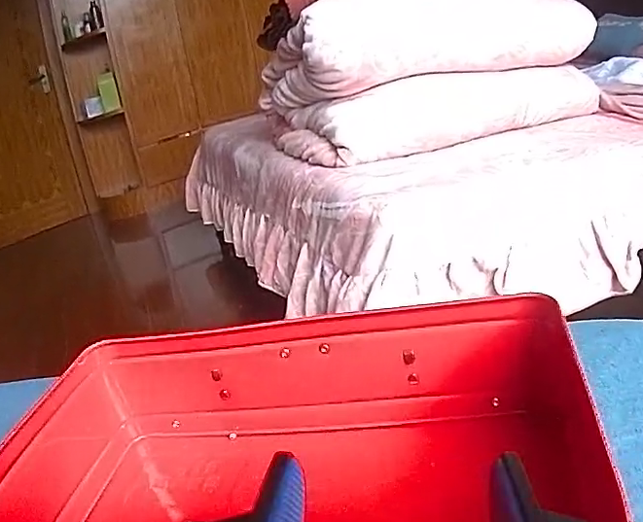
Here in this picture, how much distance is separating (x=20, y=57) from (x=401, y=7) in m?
3.189

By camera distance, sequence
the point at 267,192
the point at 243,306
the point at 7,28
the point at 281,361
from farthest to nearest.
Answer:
the point at 7,28 > the point at 243,306 > the point at 267,192 > the point at 281,361

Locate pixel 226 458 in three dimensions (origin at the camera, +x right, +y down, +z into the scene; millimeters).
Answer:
(-53, 104, 306)

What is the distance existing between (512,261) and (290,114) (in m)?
0.610

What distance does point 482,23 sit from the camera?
41.84 inches

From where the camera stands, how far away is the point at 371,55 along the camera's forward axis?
101.0cm

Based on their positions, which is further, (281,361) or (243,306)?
(243,306)

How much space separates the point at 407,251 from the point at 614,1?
243.8cm

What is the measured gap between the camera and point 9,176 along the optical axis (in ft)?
11.414

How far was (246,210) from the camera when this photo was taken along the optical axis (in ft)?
5.099

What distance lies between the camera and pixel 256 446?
310 millimetres

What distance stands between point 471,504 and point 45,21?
3893mm

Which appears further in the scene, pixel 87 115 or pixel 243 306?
pixel 87 115

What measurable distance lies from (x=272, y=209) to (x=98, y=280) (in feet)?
4.763

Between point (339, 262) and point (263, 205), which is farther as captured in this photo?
point (263, 205)

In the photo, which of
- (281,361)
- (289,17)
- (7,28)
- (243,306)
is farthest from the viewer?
(7,28)

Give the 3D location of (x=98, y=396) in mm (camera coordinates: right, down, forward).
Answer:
(-125, 71, 308)

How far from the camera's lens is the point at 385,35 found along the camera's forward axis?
1005 mm

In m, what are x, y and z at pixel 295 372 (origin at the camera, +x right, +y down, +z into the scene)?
(-0.014, 0.056, 0.299)

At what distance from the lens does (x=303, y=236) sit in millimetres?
1106

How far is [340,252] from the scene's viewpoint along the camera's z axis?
953 mm

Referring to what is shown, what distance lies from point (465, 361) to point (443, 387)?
0.74 inches

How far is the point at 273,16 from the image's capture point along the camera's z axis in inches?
45.23
